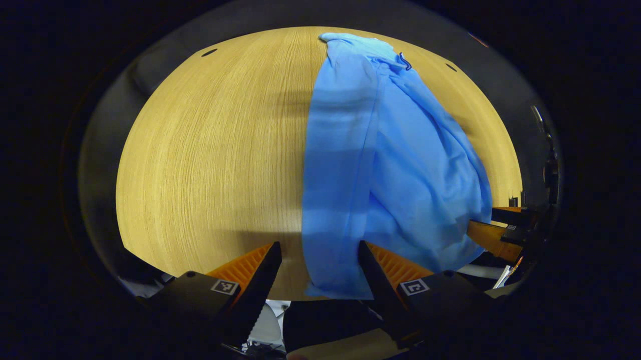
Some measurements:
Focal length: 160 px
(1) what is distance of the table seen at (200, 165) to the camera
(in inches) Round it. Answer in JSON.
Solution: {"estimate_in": 6}
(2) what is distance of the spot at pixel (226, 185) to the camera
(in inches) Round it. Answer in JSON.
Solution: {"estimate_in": 6}
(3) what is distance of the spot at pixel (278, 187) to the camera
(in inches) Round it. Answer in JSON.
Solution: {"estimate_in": 6}
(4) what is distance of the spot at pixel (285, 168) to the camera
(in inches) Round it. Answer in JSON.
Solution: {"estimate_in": 6}
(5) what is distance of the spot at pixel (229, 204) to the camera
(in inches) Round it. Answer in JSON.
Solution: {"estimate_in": 6}
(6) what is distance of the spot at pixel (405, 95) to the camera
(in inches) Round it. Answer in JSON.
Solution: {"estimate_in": 7}
